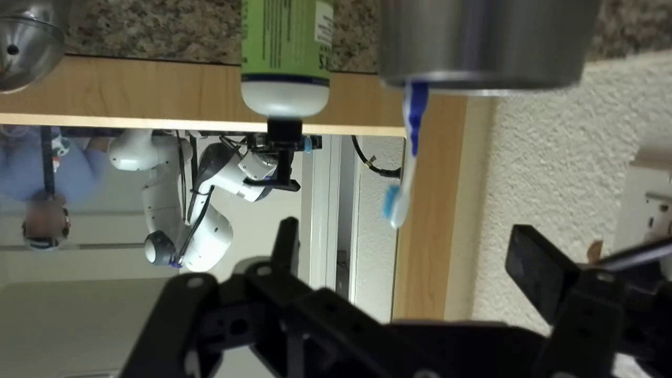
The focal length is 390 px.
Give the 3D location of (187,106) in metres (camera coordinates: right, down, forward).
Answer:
(-0.155, -0.088, 0.402)

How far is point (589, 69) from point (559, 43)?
21.2 cm

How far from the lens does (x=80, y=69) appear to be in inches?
15.00

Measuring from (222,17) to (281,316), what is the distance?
0.38m

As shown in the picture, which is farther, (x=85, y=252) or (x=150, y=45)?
(x=85, y=252)

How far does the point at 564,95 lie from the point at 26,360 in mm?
3385

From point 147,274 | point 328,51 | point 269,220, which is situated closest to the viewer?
point 328,51

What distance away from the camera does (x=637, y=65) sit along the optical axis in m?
0.28

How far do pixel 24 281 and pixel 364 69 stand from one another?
177.52 inches

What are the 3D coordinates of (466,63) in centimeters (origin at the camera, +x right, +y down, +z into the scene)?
(5.0, -4.8, 14.6)

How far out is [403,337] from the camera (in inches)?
3.08

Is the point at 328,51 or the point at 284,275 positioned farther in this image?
the point at 328,51

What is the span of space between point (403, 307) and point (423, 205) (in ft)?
0.43

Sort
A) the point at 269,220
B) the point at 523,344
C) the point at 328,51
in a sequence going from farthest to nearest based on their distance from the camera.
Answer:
the point at 269,220 → the point at 328,51 → the point at 523,344

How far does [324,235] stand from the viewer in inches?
82.32

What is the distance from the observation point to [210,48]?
401 mm

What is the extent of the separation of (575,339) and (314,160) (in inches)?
77.42

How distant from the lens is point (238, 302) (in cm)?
11.1

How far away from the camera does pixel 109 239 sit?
3645 millimetres

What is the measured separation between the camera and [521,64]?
5.67 inches

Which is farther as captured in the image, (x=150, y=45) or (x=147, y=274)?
(x=147, y=274)

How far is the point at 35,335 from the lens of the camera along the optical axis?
2.84 m

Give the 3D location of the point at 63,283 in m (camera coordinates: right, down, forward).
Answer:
(-2.590, 0.881, 3.672)
